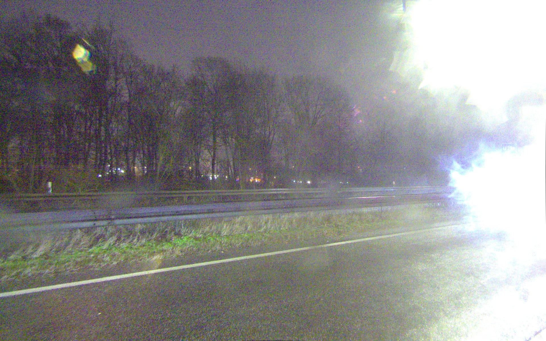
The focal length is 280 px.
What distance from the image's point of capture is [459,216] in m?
9.47

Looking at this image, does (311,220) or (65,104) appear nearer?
(311,220)

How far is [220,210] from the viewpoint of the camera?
626cm

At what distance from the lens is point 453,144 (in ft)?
109

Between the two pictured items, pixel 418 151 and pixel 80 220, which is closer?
pixel 80 220

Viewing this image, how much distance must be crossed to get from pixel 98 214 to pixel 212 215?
2095mm

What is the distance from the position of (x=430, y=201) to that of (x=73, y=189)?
18.1 m

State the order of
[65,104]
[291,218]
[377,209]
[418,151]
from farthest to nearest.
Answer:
[418,151], [65,104], [377,209], [291,218]

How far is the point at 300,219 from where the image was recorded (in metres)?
7.34

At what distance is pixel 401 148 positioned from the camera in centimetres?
5397

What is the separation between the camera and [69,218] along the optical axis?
484 cm

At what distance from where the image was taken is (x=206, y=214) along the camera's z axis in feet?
19.8

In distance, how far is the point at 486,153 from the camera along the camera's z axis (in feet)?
48.2

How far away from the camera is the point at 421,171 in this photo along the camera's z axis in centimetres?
3692

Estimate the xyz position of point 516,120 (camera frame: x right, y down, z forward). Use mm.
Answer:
(11883, -2487, 13764)

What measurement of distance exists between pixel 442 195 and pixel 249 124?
1756 cm

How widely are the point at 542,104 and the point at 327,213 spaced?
1261 cm

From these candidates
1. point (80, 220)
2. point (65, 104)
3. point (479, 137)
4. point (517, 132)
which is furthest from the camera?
point (65, 104)

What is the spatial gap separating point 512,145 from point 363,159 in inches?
2220

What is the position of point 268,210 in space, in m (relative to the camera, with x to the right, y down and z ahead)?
(-0.15, 0.88, 6.79)

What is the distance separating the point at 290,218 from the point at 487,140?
1339 centimetres

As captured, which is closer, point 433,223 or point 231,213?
point 231,213

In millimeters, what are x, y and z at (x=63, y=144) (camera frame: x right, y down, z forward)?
(-19214, -2431, 25465)
